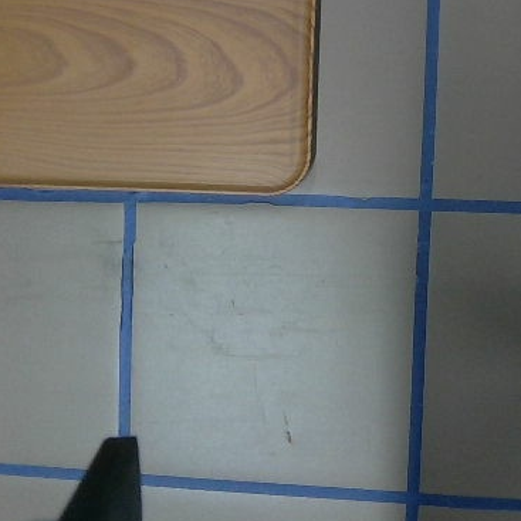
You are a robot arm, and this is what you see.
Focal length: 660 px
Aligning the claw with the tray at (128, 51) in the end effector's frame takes 14.1 cm to the left and 14.9 cm up.
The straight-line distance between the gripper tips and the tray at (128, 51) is 44.5 cm.
